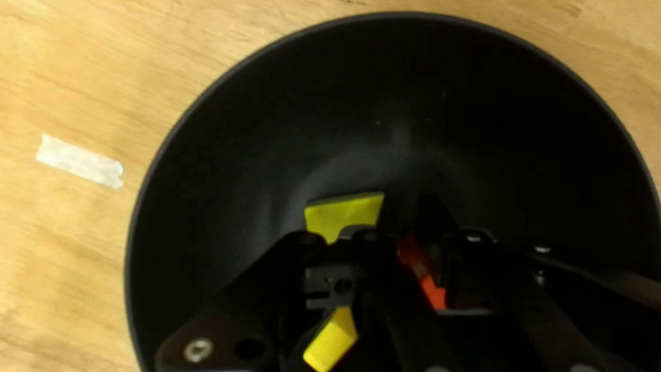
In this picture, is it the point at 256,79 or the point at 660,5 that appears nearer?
the point at 256,79

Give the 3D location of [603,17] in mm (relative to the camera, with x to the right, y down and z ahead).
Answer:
(122, -75, 179)

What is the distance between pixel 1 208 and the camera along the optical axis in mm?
197

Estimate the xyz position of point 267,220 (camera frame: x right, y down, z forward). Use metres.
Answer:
(-0.028, 0.016, 0.185)

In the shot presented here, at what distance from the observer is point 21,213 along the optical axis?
197mm

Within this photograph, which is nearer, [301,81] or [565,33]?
[301,81]

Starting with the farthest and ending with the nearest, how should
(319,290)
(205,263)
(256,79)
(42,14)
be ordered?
(42,14)
(205,263)
(256,79)
(319,290)

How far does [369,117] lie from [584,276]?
102 millimetres

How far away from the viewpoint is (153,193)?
0.433 ft

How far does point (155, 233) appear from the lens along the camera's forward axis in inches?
5.47

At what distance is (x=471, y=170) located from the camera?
0.594ft

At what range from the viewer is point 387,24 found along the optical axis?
0.386ft

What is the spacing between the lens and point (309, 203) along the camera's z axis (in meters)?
0.185

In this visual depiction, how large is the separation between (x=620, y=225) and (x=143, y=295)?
16.2cm

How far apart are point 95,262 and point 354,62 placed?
156 mm

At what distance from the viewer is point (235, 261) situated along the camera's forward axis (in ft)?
0.585

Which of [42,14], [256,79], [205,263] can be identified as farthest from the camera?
[42,14]

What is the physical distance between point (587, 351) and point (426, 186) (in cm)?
11.9

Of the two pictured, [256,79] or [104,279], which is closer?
[256,79]

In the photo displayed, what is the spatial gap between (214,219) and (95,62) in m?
0.096

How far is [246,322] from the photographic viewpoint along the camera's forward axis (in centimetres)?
9.0

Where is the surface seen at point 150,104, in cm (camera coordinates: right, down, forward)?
(-8.3, -3.8, 19.0)
